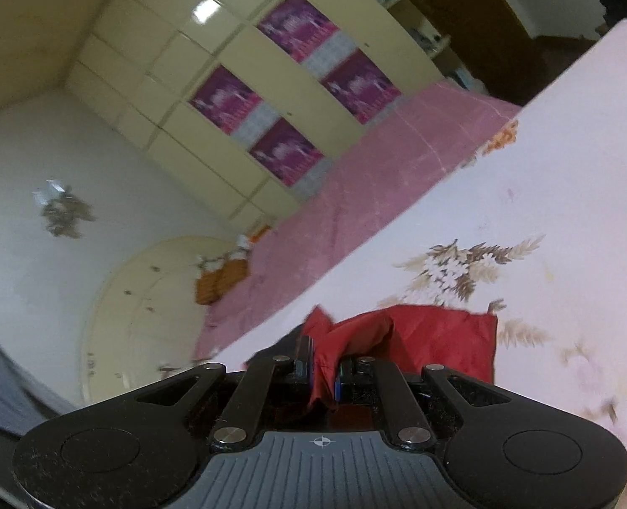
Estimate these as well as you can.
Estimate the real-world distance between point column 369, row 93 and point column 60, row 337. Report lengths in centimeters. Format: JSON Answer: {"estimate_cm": 240.5}
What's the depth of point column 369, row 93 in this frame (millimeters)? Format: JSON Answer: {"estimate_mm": 1980}
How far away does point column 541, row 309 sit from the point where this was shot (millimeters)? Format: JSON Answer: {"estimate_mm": 209}
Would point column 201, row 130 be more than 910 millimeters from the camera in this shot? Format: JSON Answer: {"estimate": true}
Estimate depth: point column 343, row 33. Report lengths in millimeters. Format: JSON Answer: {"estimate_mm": 1720}
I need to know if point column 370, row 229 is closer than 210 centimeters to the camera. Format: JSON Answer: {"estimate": true}
